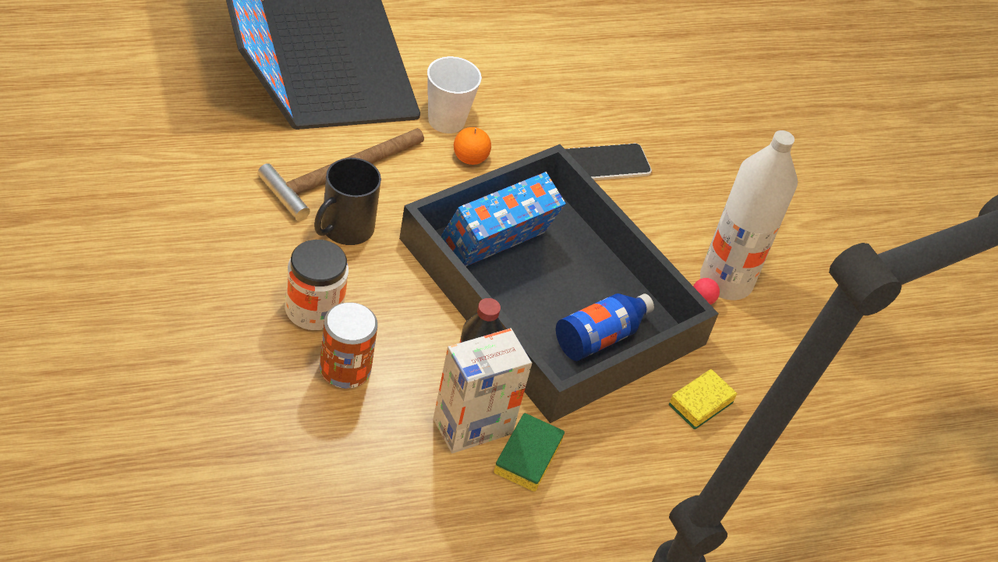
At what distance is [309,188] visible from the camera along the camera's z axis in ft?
7.729

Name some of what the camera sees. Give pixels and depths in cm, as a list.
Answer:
- hammer [318, 176]: 236.0 cm

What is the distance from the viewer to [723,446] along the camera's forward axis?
2163mm

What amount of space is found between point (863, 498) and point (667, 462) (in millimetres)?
287

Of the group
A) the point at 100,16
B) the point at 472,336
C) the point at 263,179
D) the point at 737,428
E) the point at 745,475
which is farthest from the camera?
the point at 100,16

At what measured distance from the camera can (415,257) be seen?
7.580 ft

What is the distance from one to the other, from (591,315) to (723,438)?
260 millimetres

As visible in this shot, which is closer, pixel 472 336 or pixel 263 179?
pixel 472 336

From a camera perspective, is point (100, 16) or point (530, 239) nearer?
point (530, 239)

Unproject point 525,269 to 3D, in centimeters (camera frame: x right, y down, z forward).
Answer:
(4.1, -1.8, 232.5)

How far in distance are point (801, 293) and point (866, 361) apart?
154 millimetres

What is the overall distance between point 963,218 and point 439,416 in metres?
1.036

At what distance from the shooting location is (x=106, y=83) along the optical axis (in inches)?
96.76

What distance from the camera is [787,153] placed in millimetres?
2156

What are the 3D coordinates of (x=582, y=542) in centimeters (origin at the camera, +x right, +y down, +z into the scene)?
(11.2, 35.2, 202.2)

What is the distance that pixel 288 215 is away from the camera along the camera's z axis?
232.9 centimetres

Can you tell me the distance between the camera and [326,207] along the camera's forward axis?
2230 millimetres

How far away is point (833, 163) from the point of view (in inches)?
102.40
